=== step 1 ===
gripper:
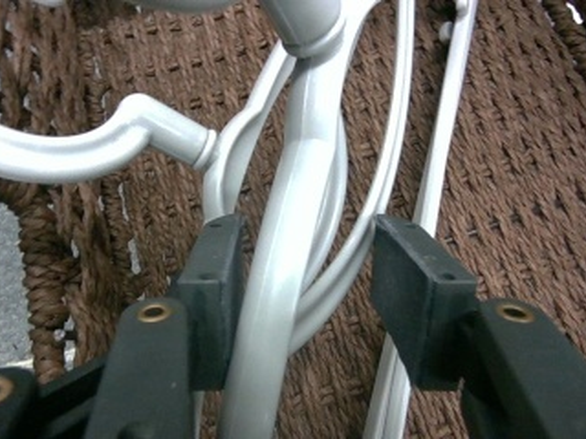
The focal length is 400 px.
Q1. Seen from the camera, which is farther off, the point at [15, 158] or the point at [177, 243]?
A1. The point at [177, 243].

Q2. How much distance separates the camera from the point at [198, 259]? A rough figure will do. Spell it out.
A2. Eight centimetres.

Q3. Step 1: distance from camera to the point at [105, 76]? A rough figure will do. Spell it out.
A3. Twenty centimetres.

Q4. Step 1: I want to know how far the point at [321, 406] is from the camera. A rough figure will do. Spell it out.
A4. Sixteen centimetres.

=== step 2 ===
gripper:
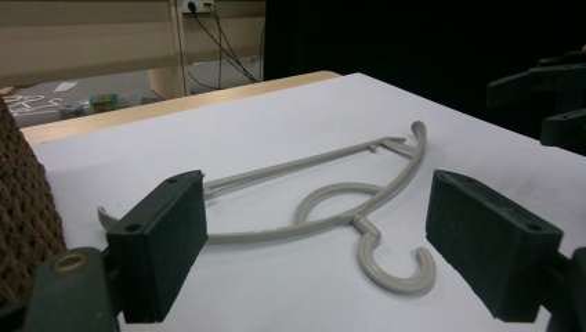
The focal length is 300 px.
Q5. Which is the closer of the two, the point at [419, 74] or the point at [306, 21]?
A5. The point at [419, 74].

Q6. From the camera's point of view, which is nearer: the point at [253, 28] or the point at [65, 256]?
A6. The point at [65, 256].

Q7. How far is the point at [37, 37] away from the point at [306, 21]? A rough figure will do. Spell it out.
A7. One hundred thirteen centimetres.

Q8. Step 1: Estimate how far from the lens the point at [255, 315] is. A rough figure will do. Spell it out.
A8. Seven centimetres.

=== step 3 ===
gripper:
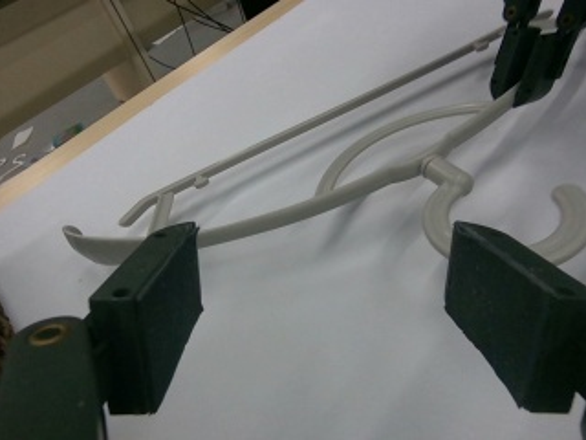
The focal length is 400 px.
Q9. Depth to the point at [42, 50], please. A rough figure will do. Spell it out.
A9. One hundred thirty-five centimetres.

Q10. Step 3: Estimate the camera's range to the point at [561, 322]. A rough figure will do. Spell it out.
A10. Seven centimetres.

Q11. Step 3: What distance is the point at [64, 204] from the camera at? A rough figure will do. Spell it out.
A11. Thirty-four centimetres.

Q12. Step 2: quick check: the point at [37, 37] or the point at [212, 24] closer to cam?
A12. The point at [37, 37].

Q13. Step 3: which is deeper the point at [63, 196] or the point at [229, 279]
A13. The point at [63, 196].

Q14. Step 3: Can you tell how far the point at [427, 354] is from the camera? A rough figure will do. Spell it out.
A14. Eighteen centimetres.

